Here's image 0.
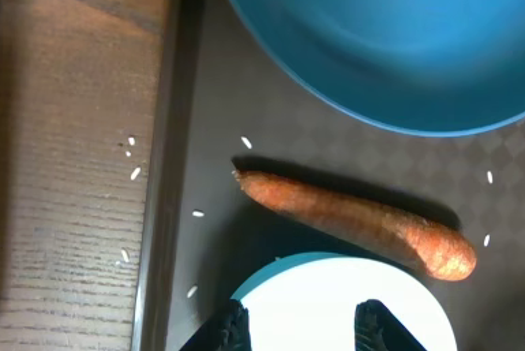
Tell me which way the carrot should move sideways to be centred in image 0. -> left
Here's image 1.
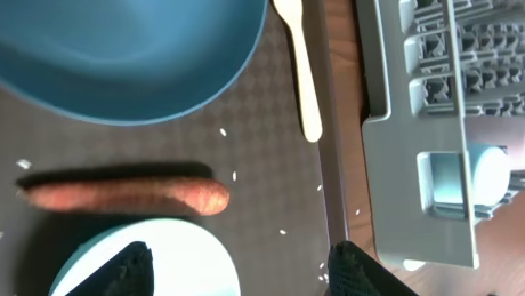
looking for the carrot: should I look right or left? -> left
